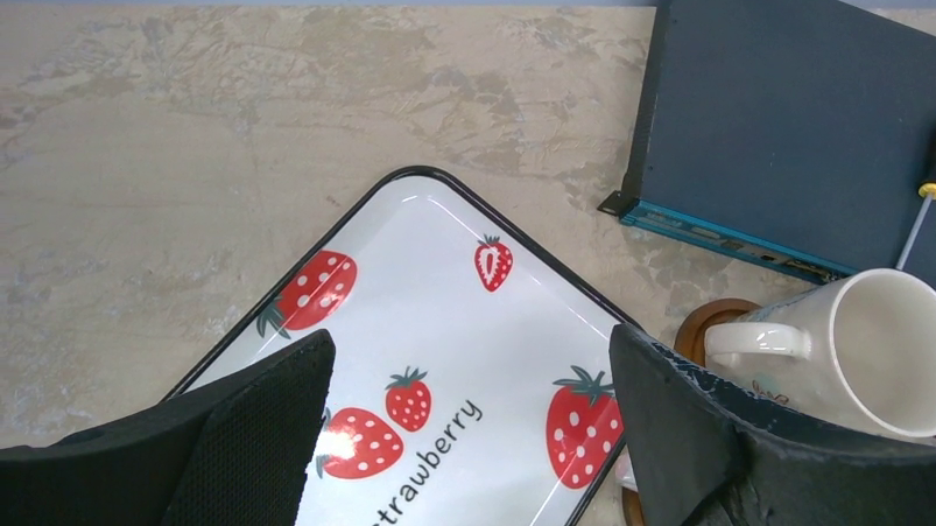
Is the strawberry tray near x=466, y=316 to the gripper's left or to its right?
Left

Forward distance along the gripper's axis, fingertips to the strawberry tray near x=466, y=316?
Approximately 13.9 cm

